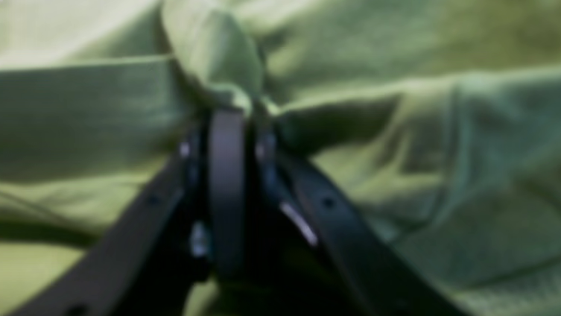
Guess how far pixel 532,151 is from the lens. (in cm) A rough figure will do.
11 cm
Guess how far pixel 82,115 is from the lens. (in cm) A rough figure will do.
11 cm
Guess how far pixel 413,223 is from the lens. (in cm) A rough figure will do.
11 cm
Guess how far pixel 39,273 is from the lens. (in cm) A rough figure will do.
11 cm
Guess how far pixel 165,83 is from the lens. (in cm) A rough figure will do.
12 cm
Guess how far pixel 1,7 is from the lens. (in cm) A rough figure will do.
13 cm
